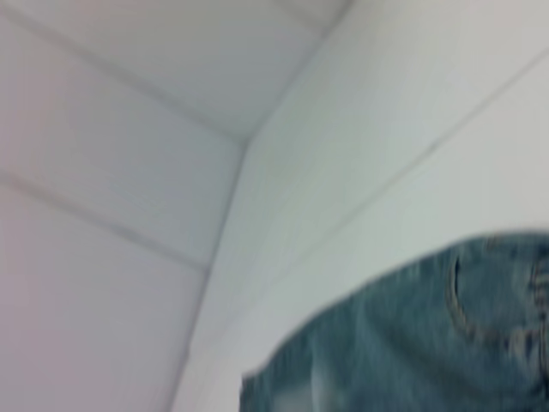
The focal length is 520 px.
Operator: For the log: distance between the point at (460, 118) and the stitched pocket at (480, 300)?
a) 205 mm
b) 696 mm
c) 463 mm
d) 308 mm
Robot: a)
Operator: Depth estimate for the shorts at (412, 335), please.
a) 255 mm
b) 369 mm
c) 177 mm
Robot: b)
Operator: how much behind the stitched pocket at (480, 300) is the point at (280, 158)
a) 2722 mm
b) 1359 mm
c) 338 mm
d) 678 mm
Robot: d)
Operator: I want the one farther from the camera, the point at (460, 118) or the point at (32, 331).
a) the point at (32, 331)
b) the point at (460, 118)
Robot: a)
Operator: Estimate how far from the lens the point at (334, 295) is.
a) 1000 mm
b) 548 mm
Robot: b)
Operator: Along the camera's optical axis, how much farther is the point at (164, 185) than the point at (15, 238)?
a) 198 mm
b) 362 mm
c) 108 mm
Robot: a)
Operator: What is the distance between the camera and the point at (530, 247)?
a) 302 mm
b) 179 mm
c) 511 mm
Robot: a)
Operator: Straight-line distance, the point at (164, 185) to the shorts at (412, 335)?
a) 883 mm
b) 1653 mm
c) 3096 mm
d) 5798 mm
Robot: a)
